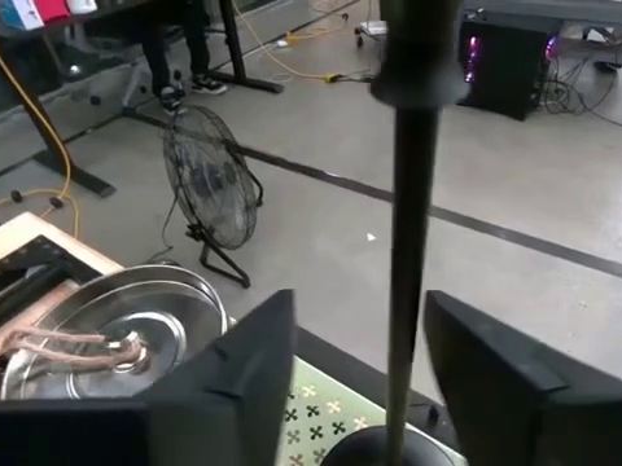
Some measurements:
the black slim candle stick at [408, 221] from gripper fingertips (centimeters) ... 4.5
